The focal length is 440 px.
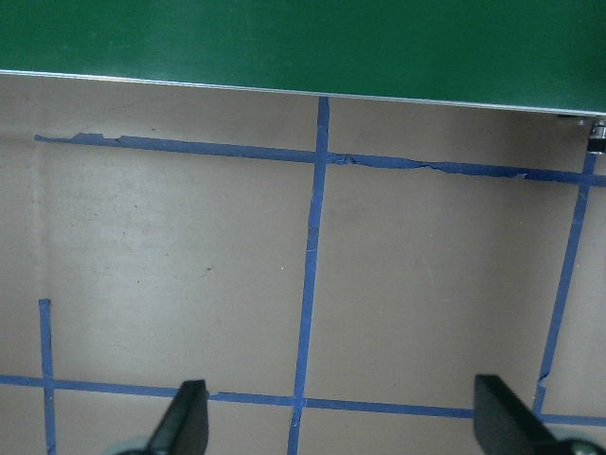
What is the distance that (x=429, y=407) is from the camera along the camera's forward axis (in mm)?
439

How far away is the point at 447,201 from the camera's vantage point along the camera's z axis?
0.40m

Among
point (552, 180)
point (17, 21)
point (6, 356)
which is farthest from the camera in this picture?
point (6, 356)

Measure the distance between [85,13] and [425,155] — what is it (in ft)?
0.93

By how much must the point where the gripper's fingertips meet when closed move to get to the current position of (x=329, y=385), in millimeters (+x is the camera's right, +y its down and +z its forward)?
(12, 98, 274)

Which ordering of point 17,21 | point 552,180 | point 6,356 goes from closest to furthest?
point 17,21 < point 552,180 < point 6,356

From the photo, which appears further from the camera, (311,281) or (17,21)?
(311,281)

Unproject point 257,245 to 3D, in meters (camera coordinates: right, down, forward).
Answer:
(-0.044, 0.016, 0.405)

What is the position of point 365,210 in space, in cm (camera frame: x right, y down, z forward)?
(5.4, -1.5, 39.9)

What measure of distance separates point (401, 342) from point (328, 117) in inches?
8.79

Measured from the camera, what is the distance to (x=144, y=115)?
1.249ft

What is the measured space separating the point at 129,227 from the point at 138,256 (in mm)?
28

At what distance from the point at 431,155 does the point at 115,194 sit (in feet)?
0.93

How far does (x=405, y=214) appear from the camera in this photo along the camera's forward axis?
39.9cm

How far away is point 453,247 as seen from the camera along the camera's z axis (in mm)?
406

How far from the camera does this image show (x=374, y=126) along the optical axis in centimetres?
38.3

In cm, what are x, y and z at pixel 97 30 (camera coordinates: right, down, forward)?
(-14.2, -13.4, 29.9)

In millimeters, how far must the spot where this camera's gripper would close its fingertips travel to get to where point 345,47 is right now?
229

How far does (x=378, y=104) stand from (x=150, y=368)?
328mm

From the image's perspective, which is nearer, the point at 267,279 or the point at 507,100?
the point at 507,100

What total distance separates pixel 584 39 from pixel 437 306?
24.5 cm

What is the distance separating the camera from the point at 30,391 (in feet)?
1.43

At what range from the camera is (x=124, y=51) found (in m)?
0.30

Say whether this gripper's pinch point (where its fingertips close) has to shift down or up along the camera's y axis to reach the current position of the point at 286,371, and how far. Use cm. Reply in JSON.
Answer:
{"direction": "down", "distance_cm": 8.3}

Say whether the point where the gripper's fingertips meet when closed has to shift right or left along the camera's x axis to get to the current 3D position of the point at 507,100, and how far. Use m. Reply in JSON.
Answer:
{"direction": "right", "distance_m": 0.129}

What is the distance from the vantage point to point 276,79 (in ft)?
0.99

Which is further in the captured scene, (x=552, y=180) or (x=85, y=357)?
(x=85, y=357)
